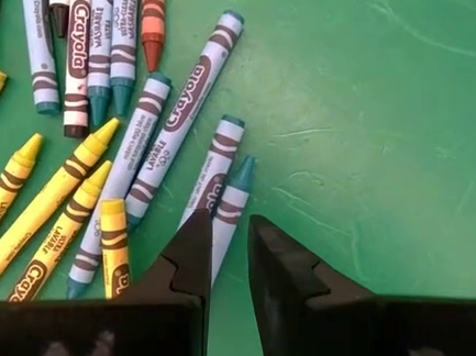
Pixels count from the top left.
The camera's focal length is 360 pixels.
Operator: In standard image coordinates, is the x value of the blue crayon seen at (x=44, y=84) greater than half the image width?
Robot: no
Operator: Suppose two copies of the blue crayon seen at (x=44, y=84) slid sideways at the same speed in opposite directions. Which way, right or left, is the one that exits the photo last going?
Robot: right
